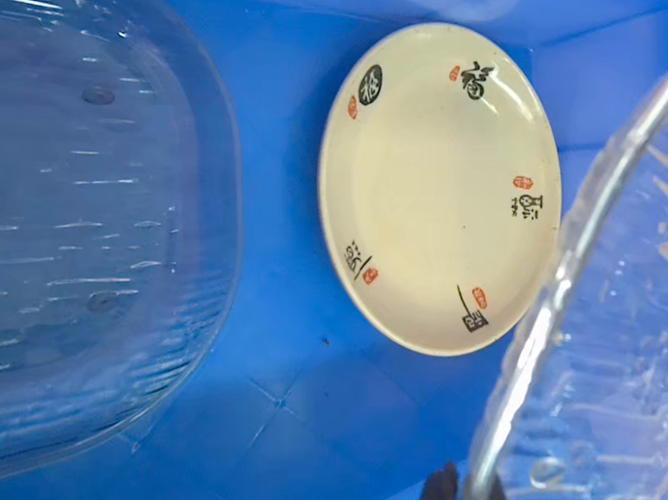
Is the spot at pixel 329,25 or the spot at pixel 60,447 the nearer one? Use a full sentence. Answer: Of the spot at pixel 329,25 and the spot at pixel 60,447, the one in front from the camera's view is the spot at pixel 60,447.
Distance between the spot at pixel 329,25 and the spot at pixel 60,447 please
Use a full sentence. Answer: The straight-line distance between the spot at pixel 329,25 and the spot at pixel 60,447 is 17.7 centimeters.
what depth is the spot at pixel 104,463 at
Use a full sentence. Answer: The spot at pixel 104,463 has a depth from the camera of 22.2 centimeters.
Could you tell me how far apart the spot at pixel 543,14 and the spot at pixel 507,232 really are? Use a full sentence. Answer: Between the spot at pixel 543,14 and the spot at pixel 507,232, the distance is 11.0 centimeters.
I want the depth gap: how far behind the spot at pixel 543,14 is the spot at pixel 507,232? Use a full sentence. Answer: Seen from the camera, the spot at pixel 507,232 lies further off than the spot at pixel 543,14 by about 4.7 centimeters.
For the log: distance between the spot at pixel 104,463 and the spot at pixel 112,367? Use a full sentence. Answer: Between the spot at pixel 104,463 and the spot at pixel 112,367, the distance is 3.2 centimeters.
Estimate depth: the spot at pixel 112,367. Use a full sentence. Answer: The spot at pixel 112,367 appears at a camera distance of 21.6 centimeters.
